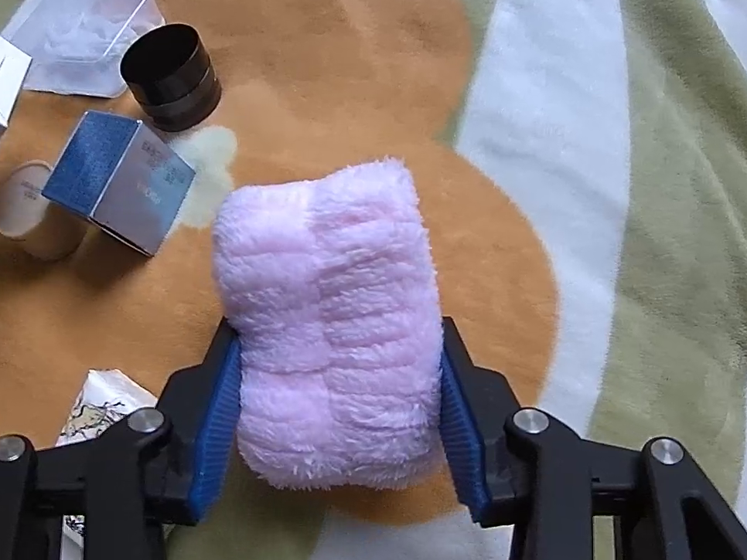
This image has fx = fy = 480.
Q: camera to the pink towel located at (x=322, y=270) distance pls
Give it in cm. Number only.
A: 10.3
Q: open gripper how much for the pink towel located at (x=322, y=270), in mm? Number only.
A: 46
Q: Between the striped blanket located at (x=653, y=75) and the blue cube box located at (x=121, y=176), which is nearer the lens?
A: blue cube box
